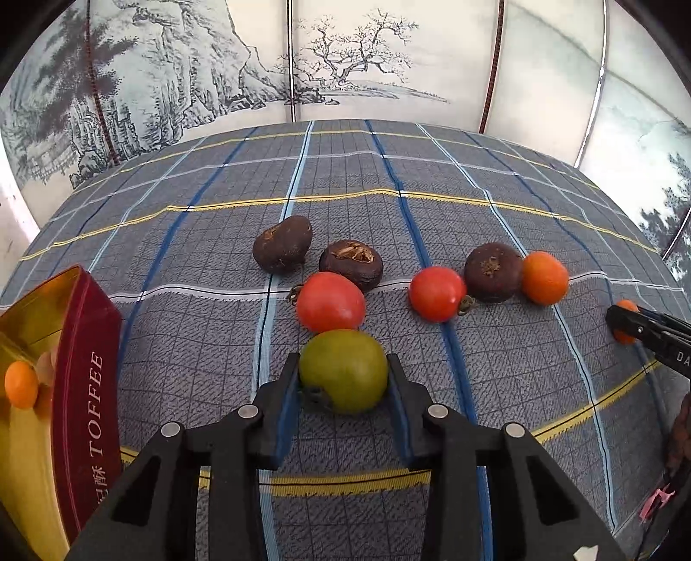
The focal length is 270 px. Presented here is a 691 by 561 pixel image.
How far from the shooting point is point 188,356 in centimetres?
12.8

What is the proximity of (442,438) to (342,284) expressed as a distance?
85mm

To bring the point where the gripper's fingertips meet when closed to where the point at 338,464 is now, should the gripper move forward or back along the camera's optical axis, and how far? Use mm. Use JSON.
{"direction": "back", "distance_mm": 32}

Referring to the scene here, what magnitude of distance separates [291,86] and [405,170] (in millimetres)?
419

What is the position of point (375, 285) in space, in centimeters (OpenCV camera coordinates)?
(1.9, -0.4, 15.6)

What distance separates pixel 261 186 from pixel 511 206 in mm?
273

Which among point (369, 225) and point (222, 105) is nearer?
point (369, 225)

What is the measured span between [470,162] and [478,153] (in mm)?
67

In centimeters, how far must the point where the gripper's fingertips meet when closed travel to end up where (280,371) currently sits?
3.2

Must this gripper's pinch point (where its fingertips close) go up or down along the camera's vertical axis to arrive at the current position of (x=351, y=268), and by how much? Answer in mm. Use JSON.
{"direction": "up", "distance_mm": 49}

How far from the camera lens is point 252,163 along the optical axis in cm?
28.9

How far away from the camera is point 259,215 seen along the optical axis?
0.698 ft

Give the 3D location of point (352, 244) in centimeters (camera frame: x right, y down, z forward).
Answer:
(0.5, -2.9, 15.8)

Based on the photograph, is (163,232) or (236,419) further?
(163,232)

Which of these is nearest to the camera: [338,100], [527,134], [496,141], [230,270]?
[230,270]

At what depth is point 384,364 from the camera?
10.3cm

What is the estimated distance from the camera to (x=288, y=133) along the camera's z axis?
37.0cm

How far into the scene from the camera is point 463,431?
6.4 centimetres

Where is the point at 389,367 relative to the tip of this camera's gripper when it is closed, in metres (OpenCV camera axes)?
(0.019, -0.005, -0.026)

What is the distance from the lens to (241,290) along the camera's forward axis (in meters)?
0.16

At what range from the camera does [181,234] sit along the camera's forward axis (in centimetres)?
19.7

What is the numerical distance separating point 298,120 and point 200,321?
0.58m

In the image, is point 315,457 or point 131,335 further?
point 131,335

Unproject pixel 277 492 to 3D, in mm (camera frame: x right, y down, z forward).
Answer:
(-29, 86, 89)

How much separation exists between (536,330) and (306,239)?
16.2 centimetres

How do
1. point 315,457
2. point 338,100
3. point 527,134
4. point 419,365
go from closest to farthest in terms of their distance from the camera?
point 315,457, point 419,365, point 338,100, point 527,134

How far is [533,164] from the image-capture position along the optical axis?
1.233ft
